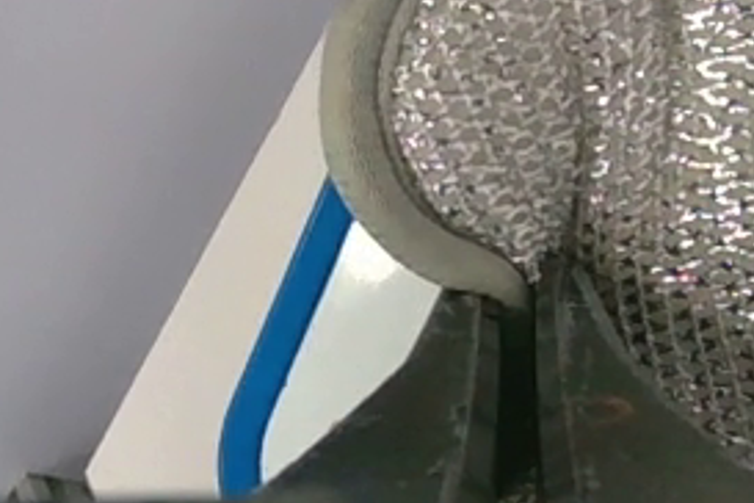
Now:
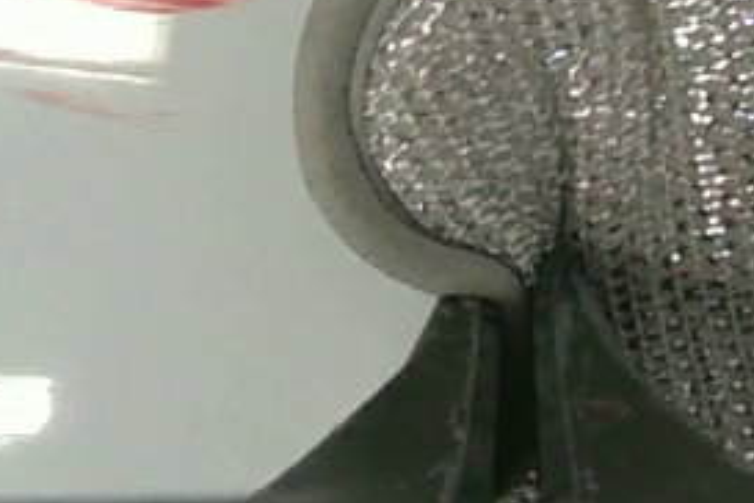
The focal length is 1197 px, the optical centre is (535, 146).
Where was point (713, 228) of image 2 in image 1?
moved
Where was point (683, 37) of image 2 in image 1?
moved
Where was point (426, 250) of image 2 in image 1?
moved
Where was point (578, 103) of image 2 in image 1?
moved
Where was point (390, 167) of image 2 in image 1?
moved
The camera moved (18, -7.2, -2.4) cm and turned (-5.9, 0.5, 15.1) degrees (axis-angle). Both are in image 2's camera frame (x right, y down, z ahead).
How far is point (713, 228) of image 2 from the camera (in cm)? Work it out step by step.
In image 1: it moved, so can't triangulate
Depth by eye ≈ 15.1 cm
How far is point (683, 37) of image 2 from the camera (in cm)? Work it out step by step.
In image 1: it moved, so can't triangulate
Depth by eye ≈ 14.7 cm
